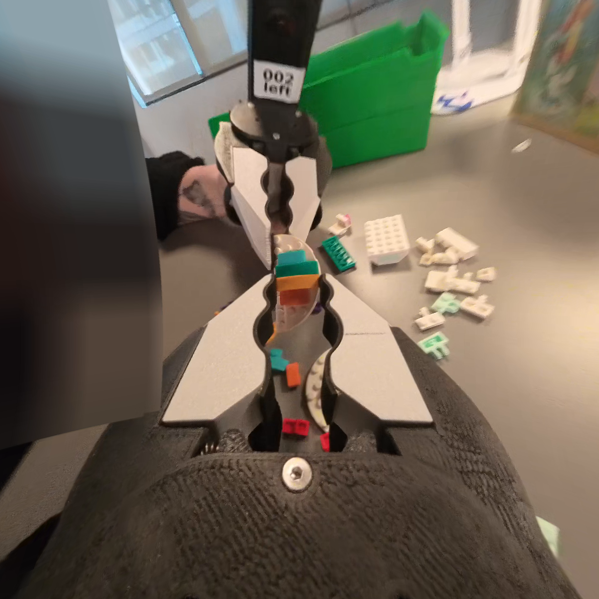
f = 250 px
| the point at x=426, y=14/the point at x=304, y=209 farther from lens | the point at x=426, y=14 |
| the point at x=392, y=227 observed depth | 226 mm |
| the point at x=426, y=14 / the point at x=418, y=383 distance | 503 mm |
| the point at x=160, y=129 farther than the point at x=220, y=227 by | 2289 mm |
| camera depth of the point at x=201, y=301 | 261 mm |
